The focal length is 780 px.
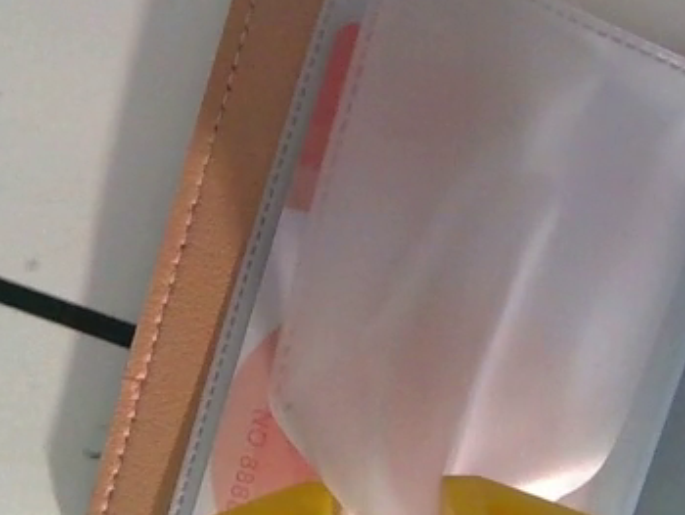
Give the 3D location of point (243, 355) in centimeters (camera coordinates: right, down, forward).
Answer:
(-1.4, 1.3, 10.8)

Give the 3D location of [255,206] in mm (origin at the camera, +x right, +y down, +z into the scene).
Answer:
(-12, -7, 109)

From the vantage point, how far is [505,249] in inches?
3.90

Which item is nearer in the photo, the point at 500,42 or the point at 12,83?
the point at 500,42

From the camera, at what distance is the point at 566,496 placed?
0.360 feet

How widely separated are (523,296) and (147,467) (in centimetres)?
5.9

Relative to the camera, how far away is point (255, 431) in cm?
10.8

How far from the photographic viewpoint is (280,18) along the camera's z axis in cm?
11.2

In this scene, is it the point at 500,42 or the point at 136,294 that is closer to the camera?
the point at 500,42

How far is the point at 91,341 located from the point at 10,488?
2.6cm

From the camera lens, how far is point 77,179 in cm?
11.9

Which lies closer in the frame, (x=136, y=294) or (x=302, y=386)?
(x=302, y=386)

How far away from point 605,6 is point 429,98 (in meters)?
0.04

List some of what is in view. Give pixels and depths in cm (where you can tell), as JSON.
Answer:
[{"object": "reddish card", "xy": [259, 416], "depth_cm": 10.8}, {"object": "clear sleeve", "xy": [529, 269]}]

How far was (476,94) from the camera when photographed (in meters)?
0.10

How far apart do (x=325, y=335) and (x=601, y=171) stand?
4.2cm

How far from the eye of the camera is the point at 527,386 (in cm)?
10.0

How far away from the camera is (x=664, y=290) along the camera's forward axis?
0.342 ft
